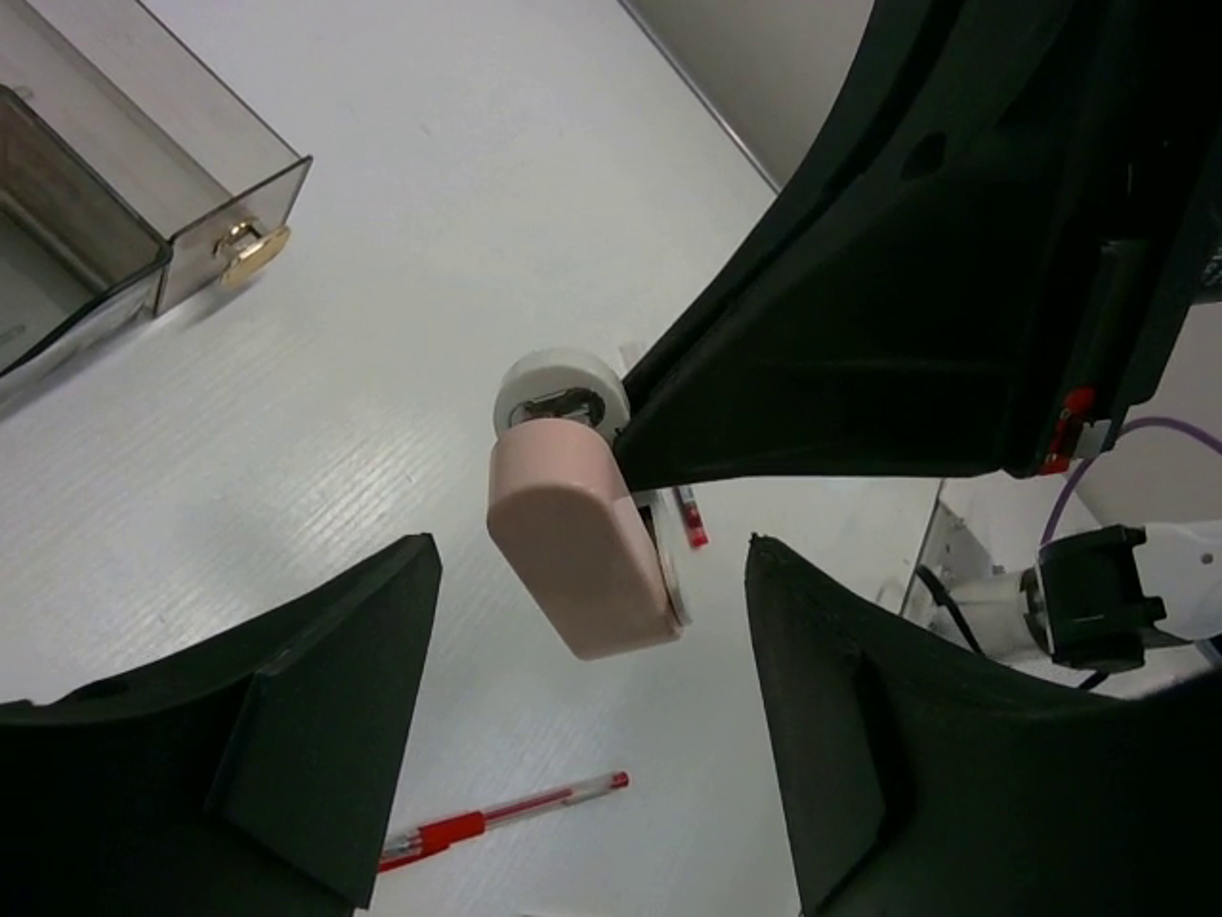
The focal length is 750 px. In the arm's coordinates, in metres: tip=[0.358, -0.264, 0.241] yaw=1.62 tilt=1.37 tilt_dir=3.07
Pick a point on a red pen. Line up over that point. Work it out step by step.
Red pen: pixel (430, 839)
Spot straight below the gripper: (584, 552)
Offset right in the picture ≈ 0.055 m, after correcting for the viewing angle (in raw pixels, the point is left of the landing spot)
Offset up in the picture ≈ -0.052 m
Picture right, in the arm's axes = (cos(yaw), sin(yaw)) = (cos(1.62), sin(1.62)) = (-0.049, 0.999)
Picture up, in the arm's axes = (-sin(yaw), cos(yaw)) = (-0.999, -0.049)
Move = offset right * picture right + offset up * picture up = 0.055 * (-0.049, 0.999) + (-0.052) * (-0.999, -0.049) = (0.049, 0.057) m
New position = tip + move = (0.358, -0.264) + (0.049, 0.057) = (0.407, -0.207) m
Length of the move = sqrt(0.049^2 + 0.057^2) = 0.075 m
Already lined up (within 0.02 m)? 0.075 >= 0.02, so no
